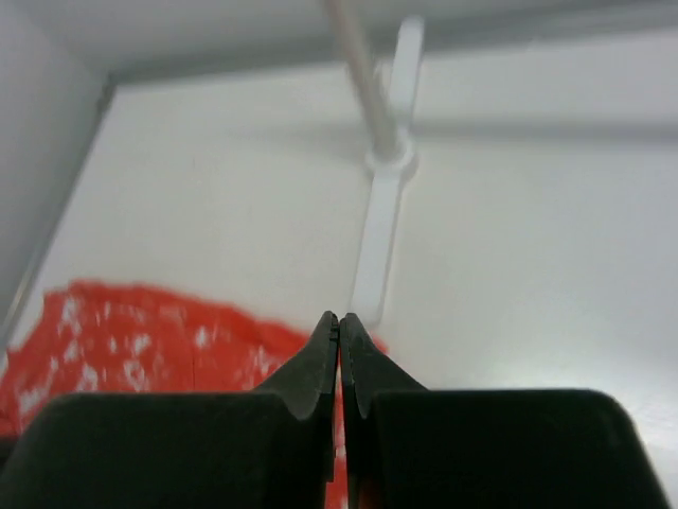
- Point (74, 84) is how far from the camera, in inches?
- Somewhere near 29.0 inches.
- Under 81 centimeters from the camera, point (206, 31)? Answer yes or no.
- Yes.
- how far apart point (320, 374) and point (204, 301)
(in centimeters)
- It comes to 43.2 centimeters.
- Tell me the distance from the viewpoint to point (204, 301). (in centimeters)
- Its depth is about 49.2 centimeters.
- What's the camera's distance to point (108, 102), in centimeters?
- It's 71.9 centimeters away.
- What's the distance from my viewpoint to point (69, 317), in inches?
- Maybe 20.3 inches.
